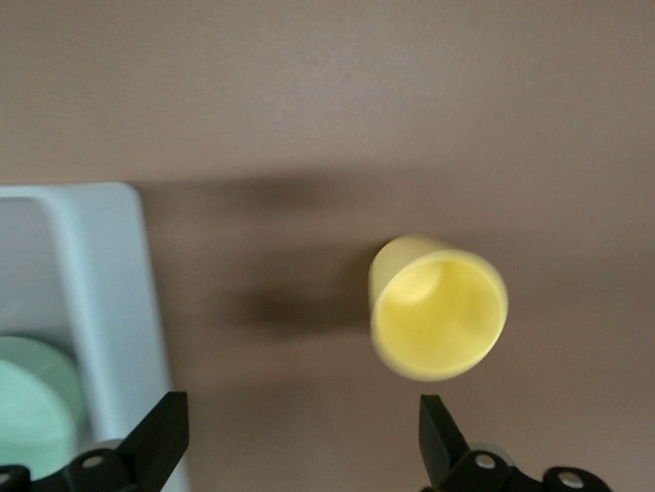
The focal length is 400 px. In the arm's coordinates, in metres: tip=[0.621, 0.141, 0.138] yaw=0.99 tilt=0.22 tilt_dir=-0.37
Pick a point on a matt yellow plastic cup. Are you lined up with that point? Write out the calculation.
Matt yellow plastic cup: at (437, 294)
Where the gripper would land: (307, 276)
Offset right in the image ≈ 0.097 m
Offset up in the image ≈ -0.015 m
Image right, in the arm's axes = (cos(yaw), sin(yaw)) = (cos(0.99), sin(0.99)) = (0.549, 0.836)
Image up, in the arm's axes = (-sin(yaw), cos(yaw)) = (-0.836, 0.549)
Move = offset right * image right + offset up * image up = 0.097 * (0.549, 0.836) + (-0.015) * (-0.836, 0.549) = (0.066, 0.073) m
Goal = tip + move = (0.621, 0.141) + (0.066, 0.073) = (0.687, 0.214) m
Length of the move = sqrt(0.066^2 + 0.073^2) = 0.098 m
Lined up (within 0.02 m)? 0.098 >= 0.02, so no
